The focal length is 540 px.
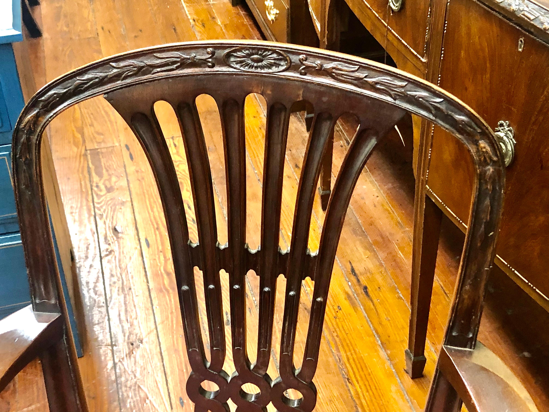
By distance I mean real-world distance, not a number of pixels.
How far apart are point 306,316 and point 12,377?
0.94 metres

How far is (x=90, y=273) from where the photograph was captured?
60.1 inches

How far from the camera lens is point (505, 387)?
1.63 ft

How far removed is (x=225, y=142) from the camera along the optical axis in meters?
0.57

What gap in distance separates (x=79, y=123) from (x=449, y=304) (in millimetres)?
1519

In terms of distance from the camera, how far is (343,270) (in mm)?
1519

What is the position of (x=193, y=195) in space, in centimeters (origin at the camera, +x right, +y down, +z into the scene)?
(-9, -1, 61)

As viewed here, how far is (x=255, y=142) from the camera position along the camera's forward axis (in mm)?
1993

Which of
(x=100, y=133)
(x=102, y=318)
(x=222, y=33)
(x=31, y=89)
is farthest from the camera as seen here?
(x=222, y=33)

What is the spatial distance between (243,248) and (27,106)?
28 centimetres

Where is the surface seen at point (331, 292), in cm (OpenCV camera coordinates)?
(15, 23, 146)

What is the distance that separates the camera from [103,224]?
5.54 ft

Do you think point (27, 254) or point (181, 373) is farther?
point (181, 373)

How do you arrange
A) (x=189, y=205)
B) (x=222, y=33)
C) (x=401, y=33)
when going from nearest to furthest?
1. (x=401, y=33)
2. (x=189, y=205)
3. (x=222, y=33)

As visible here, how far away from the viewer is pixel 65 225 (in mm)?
1445

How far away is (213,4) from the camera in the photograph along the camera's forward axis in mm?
2959

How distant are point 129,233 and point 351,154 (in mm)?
1224

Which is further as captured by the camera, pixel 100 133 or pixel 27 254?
pixel 100 133

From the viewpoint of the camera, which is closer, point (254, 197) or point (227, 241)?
point (227, 241)

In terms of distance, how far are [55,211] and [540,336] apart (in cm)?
121

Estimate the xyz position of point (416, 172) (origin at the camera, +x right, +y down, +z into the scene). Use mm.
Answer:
(267, -63, 1018)

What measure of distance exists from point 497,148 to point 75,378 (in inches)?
20.6

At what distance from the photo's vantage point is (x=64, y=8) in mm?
2918
